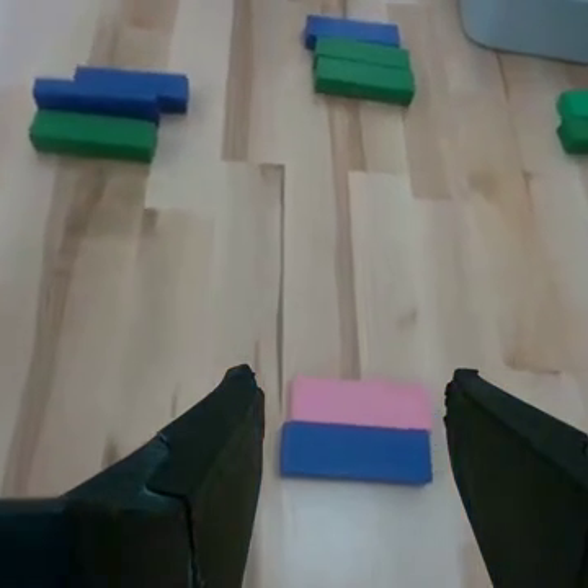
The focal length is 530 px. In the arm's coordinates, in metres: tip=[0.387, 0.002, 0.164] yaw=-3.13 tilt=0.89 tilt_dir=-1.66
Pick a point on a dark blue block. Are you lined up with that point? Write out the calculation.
Dark blue block: at (366, 454)
Spot straight below the gripper: (286, 518)
Gap right in the image: about 0.037 m
Gap up in the image: about 0.028 m
Image right, in the arm's axes = (cos(yaw), sin(yaw)) = (cos(-3.13), sin(-3.13)) = (-1.000, -0.012)
Image up, in the arm's axes = (-sin(yaw), cos(yaw)) = (0.012, -1.000)
Move = gap right * image right + gap up * image up = 0.037 * (-1.000, -0.012) + 0.028 * (0.012, -1.000) = (-0.037, -0.028) m
Target = tip + move = (0.387, 0.002) + (-0.037, -0.028) = (0.350, -0.026) m
Distance to move = sqrt((-0.037)^2 + (-0.028)^2) = 0.046 m
Lined up (within 0.02 m)? 0.046 >= 0.02, so no
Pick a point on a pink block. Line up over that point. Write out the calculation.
Pink block: at (371, 402)
Spot straight below the gripper: (286, 518)
Gap right in the image: about 0.042 m
Gap up in the image: about 0.055 m
Image right, in the arm's axes = (cos(yaw), sin(yaw)) = (cos(-3.13), sin(-3.13)) = (-1.000, -0.012)
Image up, in the arm's axes = (-sin(yaw), cos(yaw)) = (0.012, -1.000)
Move = gap right * image right + gap up * image up = 0.042 * (-1.000, -0.012) + 0.055 * (0.012, -1.000) = (-0.041, -0.056) m
Target = tip + move = (0.387, 0.002) + (-0.041, -0.056) = (0.346, -0.054) m
Distance to move = sqrt((-0.041)^2 + (-0.056)^2) = 0.069 m
Lined up to begin with (within 0.02 m)? 0.069 >= 0.02, so no
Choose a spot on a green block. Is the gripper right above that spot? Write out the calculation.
Green block: at (69, 133)
Spot straight below the gripper: (286, 518)
Gap right in the image: about -0.144 m
Gap up in the image: about 0.218 m
Image right, in the arm's axes = (cos(yaw), sin(yaw)) = (cos(-3.13), sin(-3.13)) = (-1.000, -0.012)
Image up, in the arm's axes = (-sin(yaw), cos(yaw)) = (0.012, -1.000)
Move = gap right * image right + gap up * image up = -0.144 * (-1.000, -0.012) + 0.218 * (0.012, -1.000) = (0.147, -0.216) m
Target = tip + move = (0.387, 0.002) + (0.147, -0.216) = (0.534, -0.214) m
Distance to move = sqrt(0.147^2 + (-0.216)^2) = 0.261 m
Lined up (within 0.02 m)? 0.261 >= 0.02, so no
